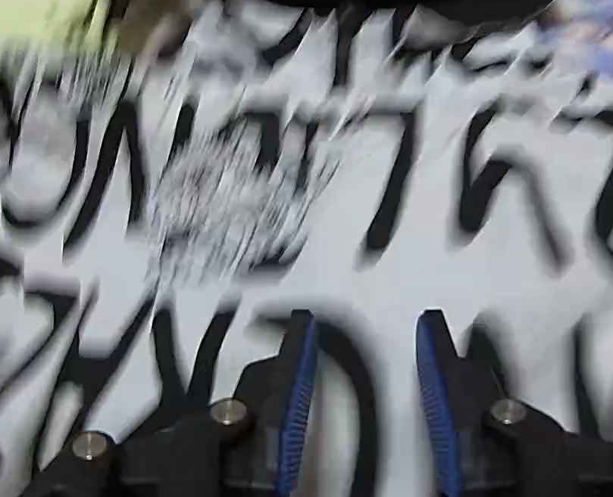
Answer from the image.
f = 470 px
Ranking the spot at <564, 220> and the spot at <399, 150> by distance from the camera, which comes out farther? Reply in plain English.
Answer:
The spot at <399, 150> is more distant.
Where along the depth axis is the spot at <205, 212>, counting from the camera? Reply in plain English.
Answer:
That's 10.1 inches.
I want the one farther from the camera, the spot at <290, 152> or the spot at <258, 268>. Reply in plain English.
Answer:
The spot at <290, 152> lies farther out.
